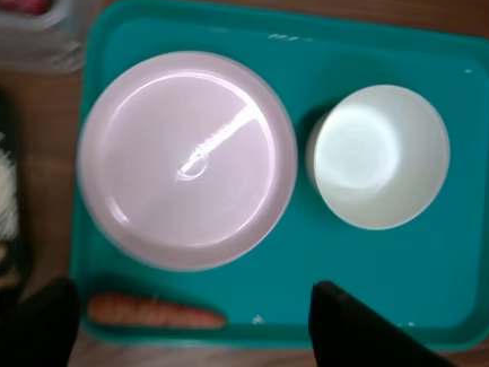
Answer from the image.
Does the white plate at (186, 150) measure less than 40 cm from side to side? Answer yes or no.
yes
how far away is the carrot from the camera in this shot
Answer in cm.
30.6
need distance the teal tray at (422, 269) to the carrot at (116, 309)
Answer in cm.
29.9
